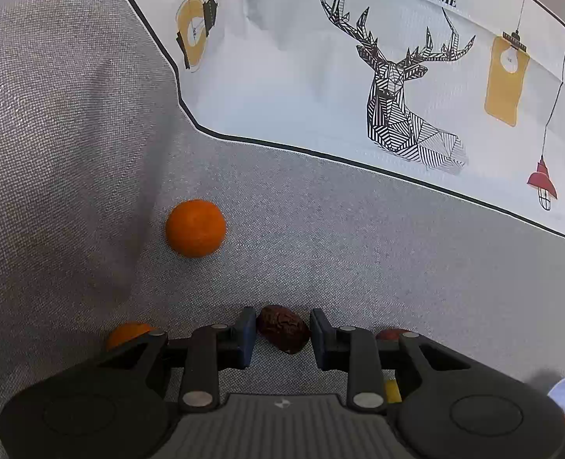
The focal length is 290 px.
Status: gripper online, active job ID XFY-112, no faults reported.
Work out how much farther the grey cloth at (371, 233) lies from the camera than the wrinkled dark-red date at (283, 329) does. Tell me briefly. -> 2.8 in farther.
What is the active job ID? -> XFY-112
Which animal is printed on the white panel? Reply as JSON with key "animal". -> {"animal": "deer"}
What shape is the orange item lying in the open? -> Round, like a ball
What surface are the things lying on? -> A grey fabric surface
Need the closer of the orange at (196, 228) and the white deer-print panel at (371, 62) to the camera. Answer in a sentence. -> The orange is closer to the camera.
